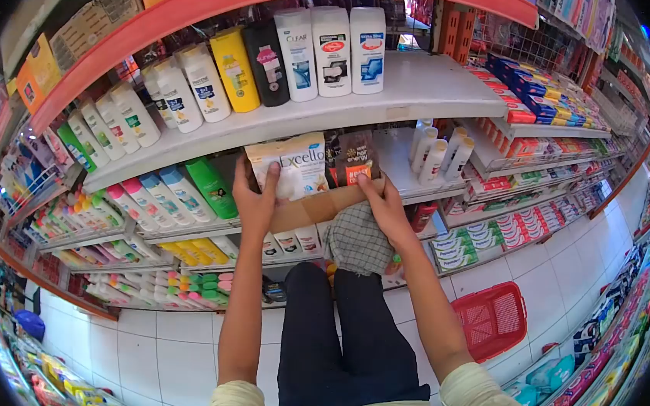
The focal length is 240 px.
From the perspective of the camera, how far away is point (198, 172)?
39.7 cm

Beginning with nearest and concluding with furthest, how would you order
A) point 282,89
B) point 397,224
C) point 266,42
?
point 266,42 → point 282,89 → point 397,224

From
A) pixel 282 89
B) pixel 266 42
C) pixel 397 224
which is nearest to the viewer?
pixel 266 42

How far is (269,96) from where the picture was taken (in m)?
0.32

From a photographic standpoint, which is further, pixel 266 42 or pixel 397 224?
pixel 397 224

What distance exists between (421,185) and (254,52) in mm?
448

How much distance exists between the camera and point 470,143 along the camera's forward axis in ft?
1.45

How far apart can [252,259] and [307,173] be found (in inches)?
6.20

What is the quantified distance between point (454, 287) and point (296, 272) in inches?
33.34

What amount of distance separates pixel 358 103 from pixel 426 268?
10.76 inches

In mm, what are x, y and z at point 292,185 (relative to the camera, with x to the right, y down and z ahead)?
(-51, -28, 372)

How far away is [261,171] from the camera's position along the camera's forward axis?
0.36 metres

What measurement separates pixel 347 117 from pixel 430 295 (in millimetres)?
309

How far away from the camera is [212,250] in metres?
0.64

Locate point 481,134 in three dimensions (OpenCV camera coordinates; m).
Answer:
(0.456, -0.198, 0.553)

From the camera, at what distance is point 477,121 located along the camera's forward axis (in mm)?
570

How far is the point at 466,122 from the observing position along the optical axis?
0.59 m

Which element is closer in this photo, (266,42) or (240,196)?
(266,42)

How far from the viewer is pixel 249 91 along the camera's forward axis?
0.985ft

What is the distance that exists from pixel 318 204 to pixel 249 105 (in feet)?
0.63

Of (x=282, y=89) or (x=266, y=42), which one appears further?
(x=282, y=89)

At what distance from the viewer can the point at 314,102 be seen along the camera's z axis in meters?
0.33

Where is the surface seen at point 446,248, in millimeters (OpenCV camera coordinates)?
(540, 201, 937)
